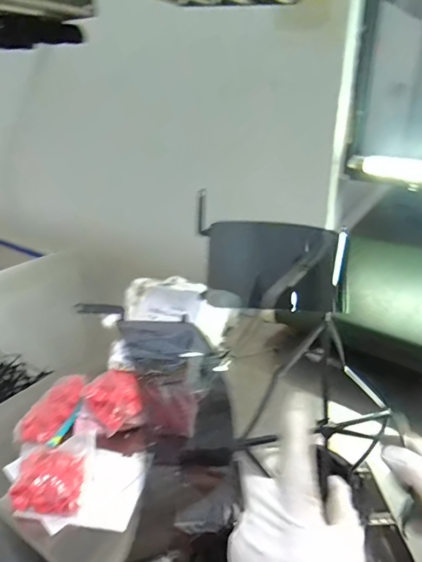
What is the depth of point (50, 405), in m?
0.812
